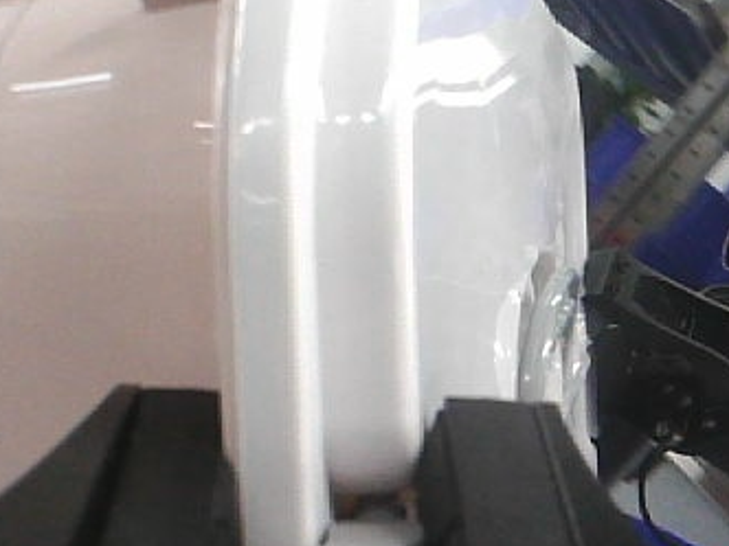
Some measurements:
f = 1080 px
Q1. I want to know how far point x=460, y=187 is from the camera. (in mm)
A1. 138 millimetres

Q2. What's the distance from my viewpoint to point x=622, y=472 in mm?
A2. 501 millimetres

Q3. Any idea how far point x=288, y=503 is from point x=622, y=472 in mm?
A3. 425 millimetres

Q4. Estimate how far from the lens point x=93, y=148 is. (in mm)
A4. 130 millimetres

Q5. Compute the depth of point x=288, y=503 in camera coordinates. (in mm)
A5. 100 millimetres

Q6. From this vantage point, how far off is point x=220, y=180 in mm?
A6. 103 millimetres

